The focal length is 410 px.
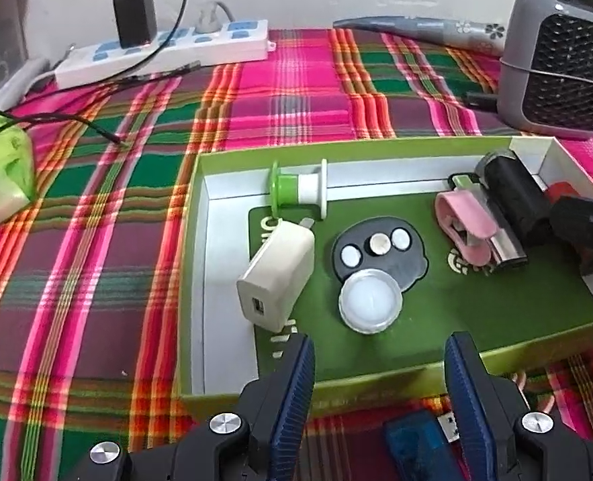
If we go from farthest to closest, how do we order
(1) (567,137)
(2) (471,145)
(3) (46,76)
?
(3) (46,76) > (1) (567,137) > (2) (471,145)

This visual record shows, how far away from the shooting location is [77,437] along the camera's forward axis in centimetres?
15.5

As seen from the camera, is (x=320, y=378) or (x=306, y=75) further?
(x=306, y=75)

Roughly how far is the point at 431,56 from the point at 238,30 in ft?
0.726

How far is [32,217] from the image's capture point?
25.6cm

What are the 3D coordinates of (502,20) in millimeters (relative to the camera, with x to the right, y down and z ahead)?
(342, -390, 582)

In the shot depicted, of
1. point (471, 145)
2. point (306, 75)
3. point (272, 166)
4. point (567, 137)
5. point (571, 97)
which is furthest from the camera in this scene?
point (306, 75)

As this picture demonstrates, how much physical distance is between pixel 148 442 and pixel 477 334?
159 millimetres

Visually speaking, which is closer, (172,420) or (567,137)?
(172,420)

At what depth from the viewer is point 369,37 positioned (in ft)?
1.510

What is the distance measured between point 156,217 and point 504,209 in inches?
8.34

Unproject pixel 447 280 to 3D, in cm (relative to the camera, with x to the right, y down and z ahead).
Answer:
(7.8, 2.1, 20.4)

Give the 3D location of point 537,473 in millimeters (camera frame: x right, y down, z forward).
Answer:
(44, 45, 60)

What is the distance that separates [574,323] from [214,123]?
287 mm

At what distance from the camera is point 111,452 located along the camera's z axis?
7.1cm

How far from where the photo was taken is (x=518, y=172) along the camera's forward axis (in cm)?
22.2

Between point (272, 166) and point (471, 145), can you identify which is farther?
point (471, 145)

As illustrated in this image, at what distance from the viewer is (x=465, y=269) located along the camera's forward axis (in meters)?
0.208

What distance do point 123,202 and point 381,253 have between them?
17.2 centimetres

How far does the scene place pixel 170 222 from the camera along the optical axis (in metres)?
0.244

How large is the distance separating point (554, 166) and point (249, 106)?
0.238 metres

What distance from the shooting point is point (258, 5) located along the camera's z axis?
1.806 feet

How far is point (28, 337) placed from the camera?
0.191 meters
